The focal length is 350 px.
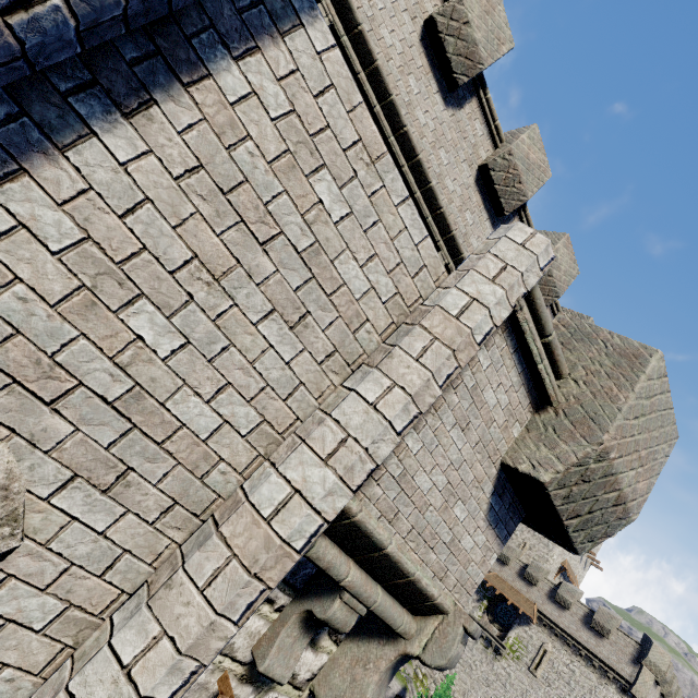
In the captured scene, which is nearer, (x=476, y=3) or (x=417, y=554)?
(x=417, y=554)

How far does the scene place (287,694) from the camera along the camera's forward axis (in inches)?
118

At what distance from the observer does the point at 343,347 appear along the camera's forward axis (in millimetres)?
2766

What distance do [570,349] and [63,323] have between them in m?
4.53

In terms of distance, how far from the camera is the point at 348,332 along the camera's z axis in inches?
109

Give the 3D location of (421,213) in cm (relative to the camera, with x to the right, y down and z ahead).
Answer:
(162, -302, 777)

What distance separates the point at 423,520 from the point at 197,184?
2.97 m

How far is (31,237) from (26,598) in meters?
1.96

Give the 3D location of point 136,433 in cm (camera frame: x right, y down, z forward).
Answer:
(-128, 51, 211)

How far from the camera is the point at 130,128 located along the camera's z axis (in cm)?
190

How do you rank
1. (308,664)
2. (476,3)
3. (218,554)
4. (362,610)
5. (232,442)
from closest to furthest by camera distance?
(218,554) < (232,442) < (362,610) < (308,664) < (476,3)

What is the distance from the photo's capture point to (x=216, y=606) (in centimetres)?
195

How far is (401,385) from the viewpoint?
2496 mm

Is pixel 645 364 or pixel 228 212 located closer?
pixel 228 212

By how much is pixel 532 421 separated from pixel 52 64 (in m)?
4.31

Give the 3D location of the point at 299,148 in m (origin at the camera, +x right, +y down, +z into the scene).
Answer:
(-0.34, -1.36, 2.38)

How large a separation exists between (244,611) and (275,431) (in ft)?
3.50

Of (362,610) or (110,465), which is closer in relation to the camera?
(110,465)

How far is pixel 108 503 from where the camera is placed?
81.9 inches

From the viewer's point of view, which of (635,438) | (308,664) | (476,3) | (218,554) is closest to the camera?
(218,554)

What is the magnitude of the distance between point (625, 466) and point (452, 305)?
230 cm

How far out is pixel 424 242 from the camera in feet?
10.00

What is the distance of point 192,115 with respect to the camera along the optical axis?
80.1 inches
